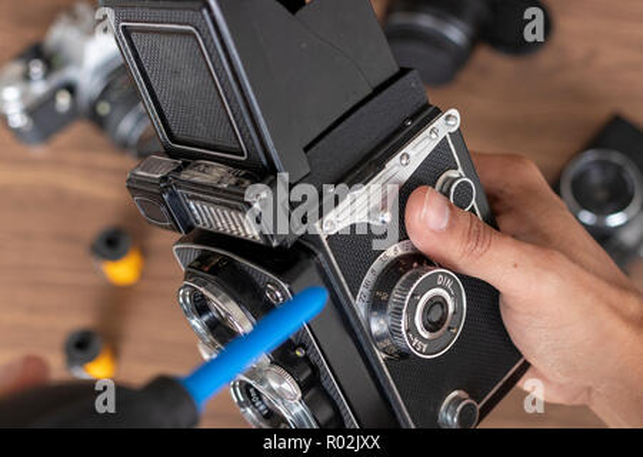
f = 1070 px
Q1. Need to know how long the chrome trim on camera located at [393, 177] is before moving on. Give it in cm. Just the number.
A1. 7.6

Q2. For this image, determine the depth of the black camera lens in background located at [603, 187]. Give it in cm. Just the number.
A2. 66.7

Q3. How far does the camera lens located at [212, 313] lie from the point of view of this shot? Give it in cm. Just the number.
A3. 48.2

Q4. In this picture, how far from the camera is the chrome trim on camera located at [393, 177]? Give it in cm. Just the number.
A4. 45.8

